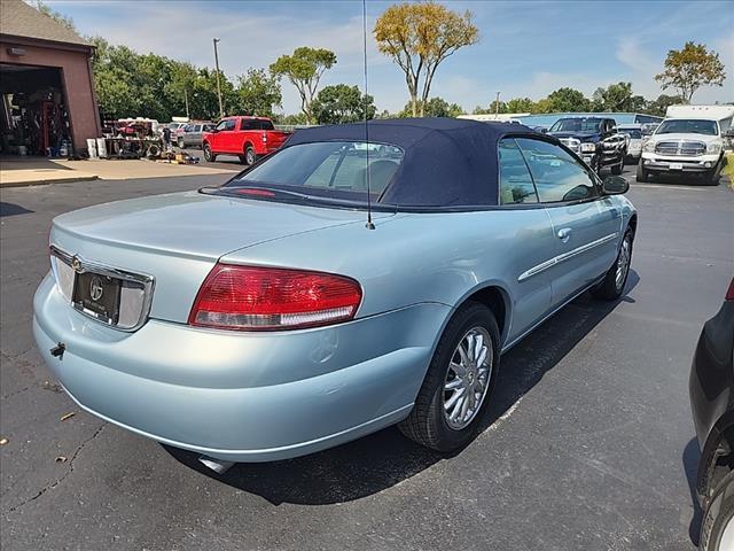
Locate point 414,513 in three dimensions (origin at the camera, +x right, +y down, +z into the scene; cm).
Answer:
(20, 100, 219)

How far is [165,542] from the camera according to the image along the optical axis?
2053mm

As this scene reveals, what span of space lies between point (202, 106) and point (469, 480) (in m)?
55.8

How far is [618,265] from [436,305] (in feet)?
10.4

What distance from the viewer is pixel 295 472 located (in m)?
2.46

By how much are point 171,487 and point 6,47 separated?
2106cm

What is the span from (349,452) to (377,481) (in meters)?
0.26

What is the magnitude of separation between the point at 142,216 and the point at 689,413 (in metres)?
3.08

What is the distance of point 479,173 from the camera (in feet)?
9.24

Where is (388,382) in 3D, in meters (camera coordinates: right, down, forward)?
(0.08, 0.41, 2.00)

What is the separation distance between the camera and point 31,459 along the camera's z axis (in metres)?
2.61

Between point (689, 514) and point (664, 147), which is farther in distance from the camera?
point (664, 147)

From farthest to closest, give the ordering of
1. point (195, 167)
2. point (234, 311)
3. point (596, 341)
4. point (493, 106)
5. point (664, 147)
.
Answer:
point (493, 106) → point (195, 167) → point (664, 147) → point (596, 341) → point (234, 311)

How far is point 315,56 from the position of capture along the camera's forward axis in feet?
158

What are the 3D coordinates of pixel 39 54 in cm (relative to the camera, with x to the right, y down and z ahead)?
(-1187, -800, 1881)

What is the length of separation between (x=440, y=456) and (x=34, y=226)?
8000 mm

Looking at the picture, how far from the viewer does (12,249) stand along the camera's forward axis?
21.4 ft

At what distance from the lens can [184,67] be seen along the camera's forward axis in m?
52.4

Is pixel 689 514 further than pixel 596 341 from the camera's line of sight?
No

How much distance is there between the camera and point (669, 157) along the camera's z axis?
1429cm

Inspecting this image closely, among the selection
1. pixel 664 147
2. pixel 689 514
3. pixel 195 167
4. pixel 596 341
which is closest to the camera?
pixel 689 514

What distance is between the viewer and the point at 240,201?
8.77ft

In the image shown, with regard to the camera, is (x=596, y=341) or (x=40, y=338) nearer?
(x=40, y=338)
